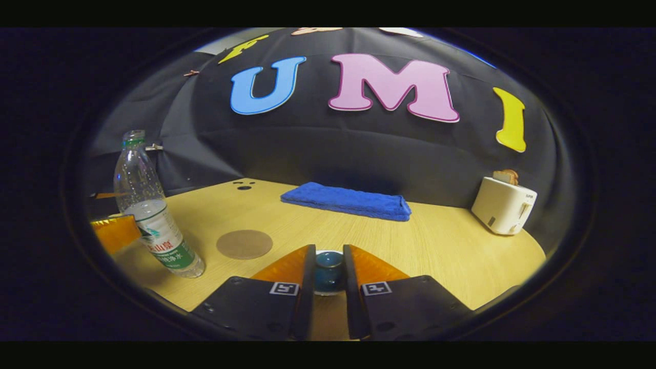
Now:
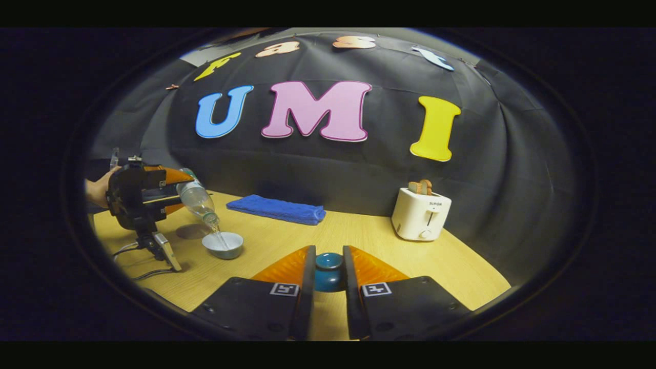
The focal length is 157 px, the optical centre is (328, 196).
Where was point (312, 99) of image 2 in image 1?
[390, 72]
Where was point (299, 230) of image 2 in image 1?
[392, 228]
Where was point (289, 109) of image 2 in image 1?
[364, 80]
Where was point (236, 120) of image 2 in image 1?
[289, 91]
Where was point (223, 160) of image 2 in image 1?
[268, 139]
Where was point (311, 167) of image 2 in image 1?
[394, 151]
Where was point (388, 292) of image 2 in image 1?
on the gripper
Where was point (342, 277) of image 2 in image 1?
on the gripper
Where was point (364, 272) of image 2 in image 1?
on the gripper
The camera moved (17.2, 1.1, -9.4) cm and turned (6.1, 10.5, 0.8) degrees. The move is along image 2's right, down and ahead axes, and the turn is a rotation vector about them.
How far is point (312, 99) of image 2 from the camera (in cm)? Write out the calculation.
Same point in image 1: (390, 72)
Lens distortion: too large to triangulate
Depth by eye ≈ 42.8 cm
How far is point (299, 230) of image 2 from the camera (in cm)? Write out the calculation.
Same point in image 1: (392, 228)
Lens distortion: too large to triangulate
Depth by eye ≈ 41.2 cm
